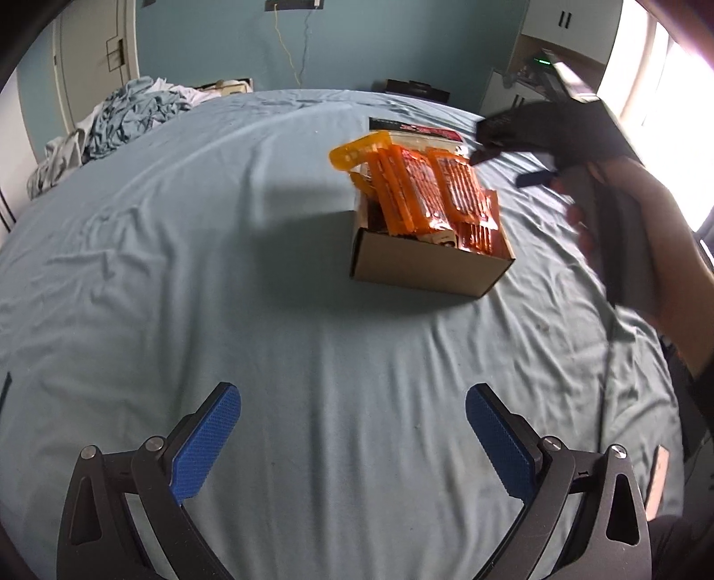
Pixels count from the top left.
Where along the depth axis is the blue bed sheet at (223,268), counting from the camera? Answer in centimetres. A rough figure will do. Answer: 29 cm
Which of the surface at (212,245) and the surface at (246,79) is at the greater distance from the camera? Answer: the surface at (246,79)
